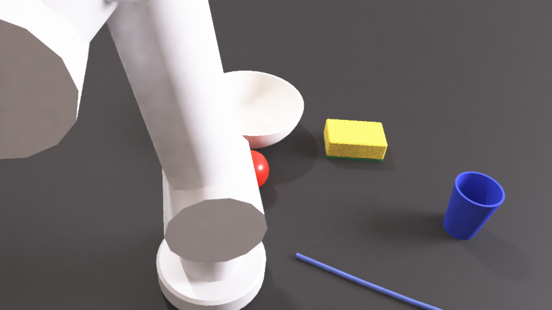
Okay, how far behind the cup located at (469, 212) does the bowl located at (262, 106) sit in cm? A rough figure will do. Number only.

22

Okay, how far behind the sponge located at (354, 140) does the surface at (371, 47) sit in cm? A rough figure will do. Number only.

32

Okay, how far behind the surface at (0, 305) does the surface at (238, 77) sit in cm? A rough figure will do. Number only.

30

